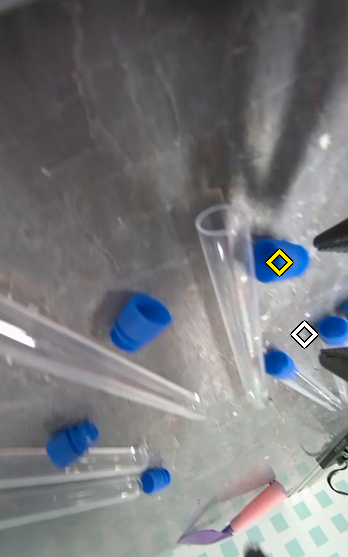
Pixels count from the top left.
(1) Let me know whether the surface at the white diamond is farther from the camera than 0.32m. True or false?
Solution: false
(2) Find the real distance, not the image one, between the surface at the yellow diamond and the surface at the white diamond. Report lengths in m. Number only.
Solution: 0.088
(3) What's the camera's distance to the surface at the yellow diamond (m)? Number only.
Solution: 0.103
